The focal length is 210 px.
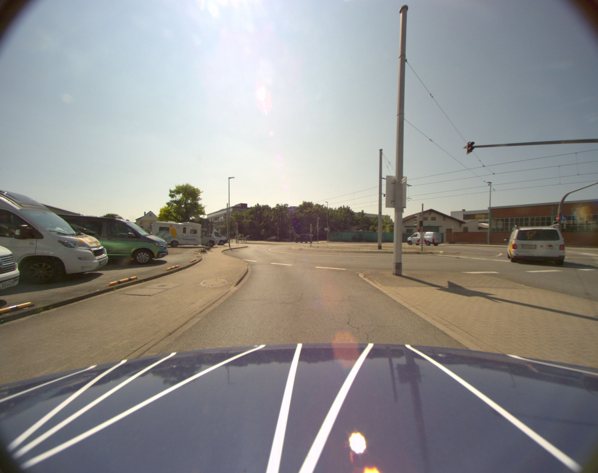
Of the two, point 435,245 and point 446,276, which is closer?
point 446,276

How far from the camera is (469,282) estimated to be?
763 cm

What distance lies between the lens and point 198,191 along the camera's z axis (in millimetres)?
51501

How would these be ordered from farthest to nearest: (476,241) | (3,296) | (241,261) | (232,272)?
1. (476,241)
2. (241,261)
3. (232,272)
4. (3,296)

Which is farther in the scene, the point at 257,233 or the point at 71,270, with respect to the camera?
the point at 257,233

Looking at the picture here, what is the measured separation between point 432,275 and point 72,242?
1327 centimetres

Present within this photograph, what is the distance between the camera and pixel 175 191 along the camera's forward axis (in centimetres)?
4803

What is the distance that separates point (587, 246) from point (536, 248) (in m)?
25.6

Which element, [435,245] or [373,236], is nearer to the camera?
[435,245]

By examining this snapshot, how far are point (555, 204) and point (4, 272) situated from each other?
4572cm

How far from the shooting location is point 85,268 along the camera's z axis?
6.15 m

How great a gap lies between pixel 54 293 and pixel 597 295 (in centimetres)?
1487

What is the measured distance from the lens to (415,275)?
9.65 metres

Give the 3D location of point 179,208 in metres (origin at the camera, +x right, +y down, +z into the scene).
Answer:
(-27.22, -6.84, 47.28)

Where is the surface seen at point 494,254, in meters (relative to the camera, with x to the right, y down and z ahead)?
(18.61, 1.45, 20.10)

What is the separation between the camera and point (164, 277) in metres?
7.78

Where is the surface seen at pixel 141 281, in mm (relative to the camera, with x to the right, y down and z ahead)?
(-5312, 1415, 7020)

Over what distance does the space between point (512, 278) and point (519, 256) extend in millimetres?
3526

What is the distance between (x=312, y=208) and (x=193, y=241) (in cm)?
4427

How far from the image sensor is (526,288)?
7.13m

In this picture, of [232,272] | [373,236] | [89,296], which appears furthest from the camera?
[373,236]

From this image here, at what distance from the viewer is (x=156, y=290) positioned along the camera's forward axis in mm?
6354

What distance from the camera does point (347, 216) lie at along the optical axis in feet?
246
